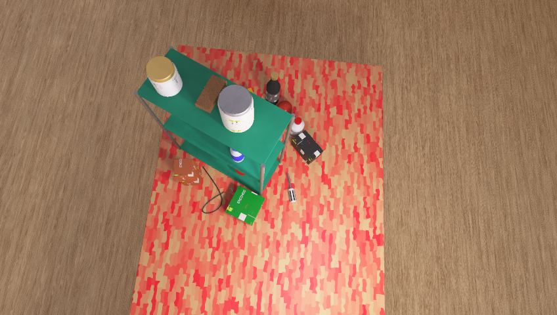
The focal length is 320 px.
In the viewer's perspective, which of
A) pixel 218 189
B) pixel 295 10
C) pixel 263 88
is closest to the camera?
pixel 218 189

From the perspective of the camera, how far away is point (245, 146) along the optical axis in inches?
35.05

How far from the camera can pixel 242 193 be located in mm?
1339

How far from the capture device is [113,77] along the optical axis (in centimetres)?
231.4

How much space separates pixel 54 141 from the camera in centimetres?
216.7

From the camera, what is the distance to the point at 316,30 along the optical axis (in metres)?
2.526

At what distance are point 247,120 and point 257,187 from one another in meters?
0.606

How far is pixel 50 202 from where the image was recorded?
2.064 metres

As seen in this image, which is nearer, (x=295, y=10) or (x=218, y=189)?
(x=218, y=189)

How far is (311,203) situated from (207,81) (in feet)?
2.359

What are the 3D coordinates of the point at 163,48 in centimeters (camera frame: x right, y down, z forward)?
(-85.2, -80.4, 239.9)

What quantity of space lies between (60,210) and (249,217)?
1466 millimetres

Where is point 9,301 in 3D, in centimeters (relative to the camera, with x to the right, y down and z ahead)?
(-157.8, 84.6, 190.4)

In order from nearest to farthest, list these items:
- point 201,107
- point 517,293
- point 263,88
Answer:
point 201,107 → point 263,88 → point 517,293

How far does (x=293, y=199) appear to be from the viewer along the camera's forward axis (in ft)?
4.528

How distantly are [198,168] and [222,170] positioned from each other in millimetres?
115

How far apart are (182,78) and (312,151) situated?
0.653 metres

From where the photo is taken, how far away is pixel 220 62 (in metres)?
1.555

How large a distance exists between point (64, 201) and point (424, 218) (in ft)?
7.753

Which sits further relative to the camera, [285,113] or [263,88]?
[263,88]

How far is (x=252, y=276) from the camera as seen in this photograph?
51.66 inches

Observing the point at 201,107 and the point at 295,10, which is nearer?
the point at 201,107

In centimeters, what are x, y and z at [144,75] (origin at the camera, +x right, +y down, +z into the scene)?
(-96.6, -58.8, 233.3)
